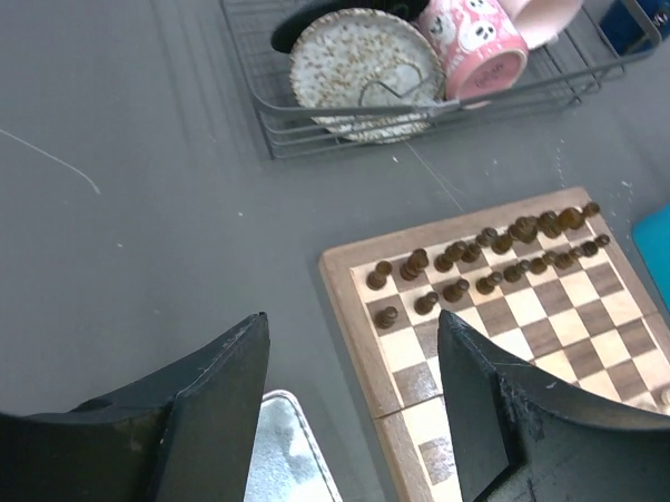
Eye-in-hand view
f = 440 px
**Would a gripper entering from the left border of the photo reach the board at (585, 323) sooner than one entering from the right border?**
No

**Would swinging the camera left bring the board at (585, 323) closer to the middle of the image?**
No

